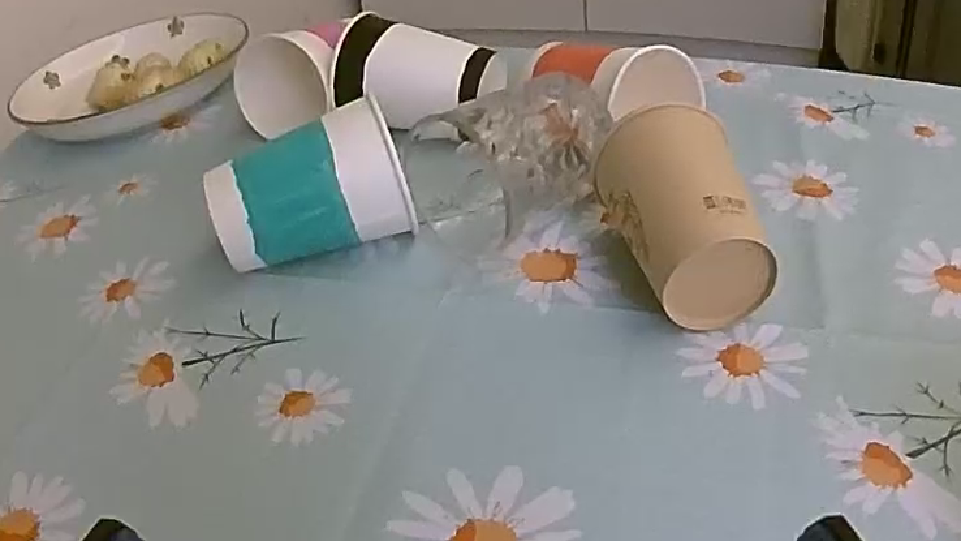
Suppose the robot is aiming for the tan cup at (666, 175) but is positioned above the teal-banded cup at (326, 188) by mistake. To fix this, should it move left or right? Answer in JSON.
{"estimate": "right"}
Which way would a fan aimed from the teal-banded cup at (326, 188) at the tan cup at (666, 175) push the air, left or right as seen by the camera? Answer in JSON.
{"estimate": "right"}
